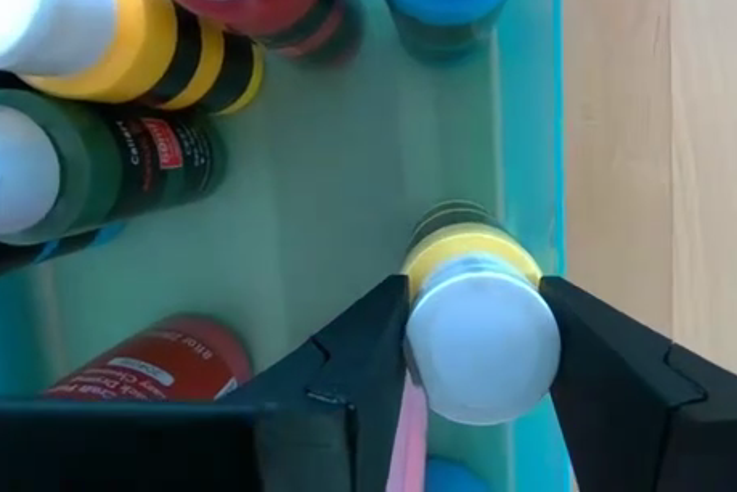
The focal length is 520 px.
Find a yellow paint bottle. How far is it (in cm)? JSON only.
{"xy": [468, 291], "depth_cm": 8.5}
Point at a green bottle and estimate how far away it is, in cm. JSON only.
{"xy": [116, 161], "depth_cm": 11.6}
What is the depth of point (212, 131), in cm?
17.3
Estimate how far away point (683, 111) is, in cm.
17.7
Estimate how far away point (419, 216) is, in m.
0.183
